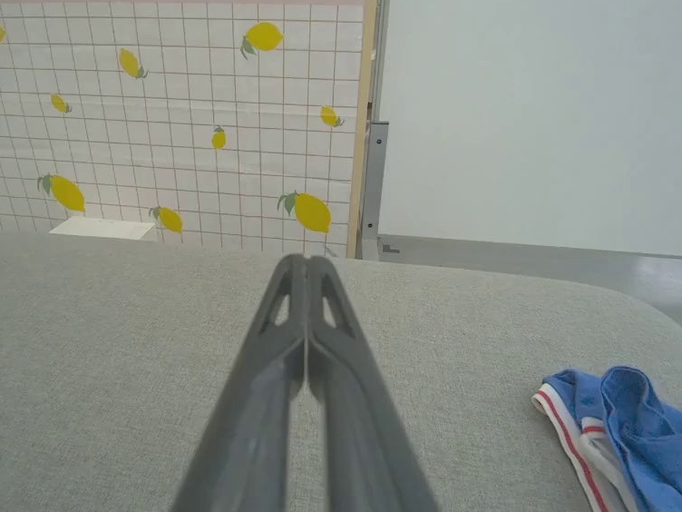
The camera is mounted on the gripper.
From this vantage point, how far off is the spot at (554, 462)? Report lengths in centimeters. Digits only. 28.2
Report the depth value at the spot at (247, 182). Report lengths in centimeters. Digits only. 97.7
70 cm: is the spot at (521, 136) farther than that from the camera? Yes
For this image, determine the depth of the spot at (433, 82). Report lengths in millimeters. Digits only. 1040
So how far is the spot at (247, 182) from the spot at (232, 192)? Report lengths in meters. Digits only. 0.042
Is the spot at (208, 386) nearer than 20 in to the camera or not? Yes
